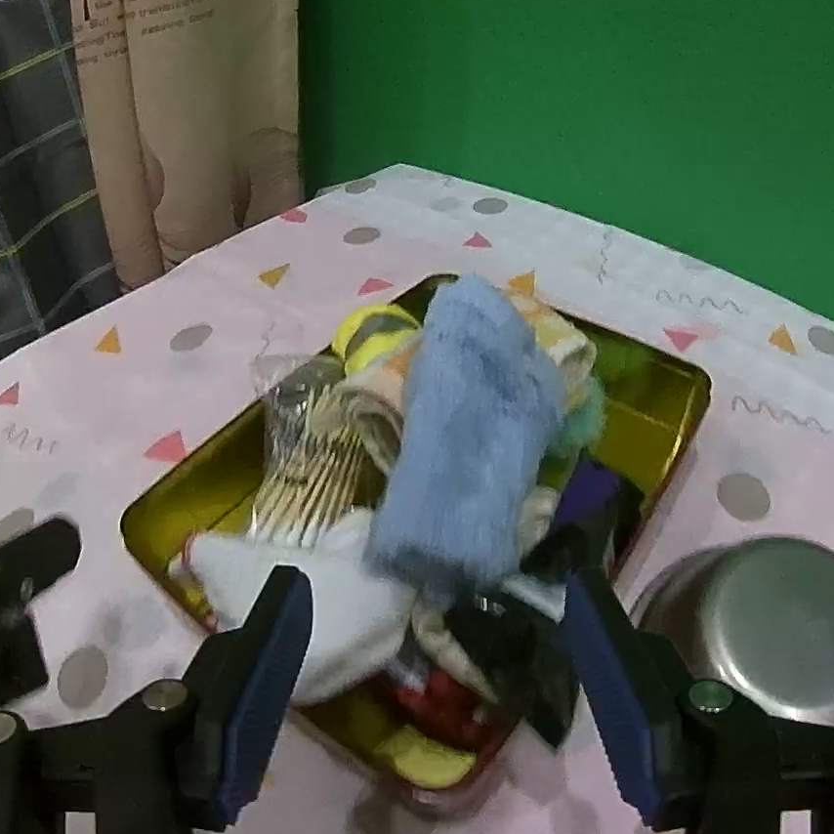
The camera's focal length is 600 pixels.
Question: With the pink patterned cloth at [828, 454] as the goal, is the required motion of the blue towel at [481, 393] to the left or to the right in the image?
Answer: Right

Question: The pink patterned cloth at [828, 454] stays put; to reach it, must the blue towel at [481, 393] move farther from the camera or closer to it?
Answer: Farther

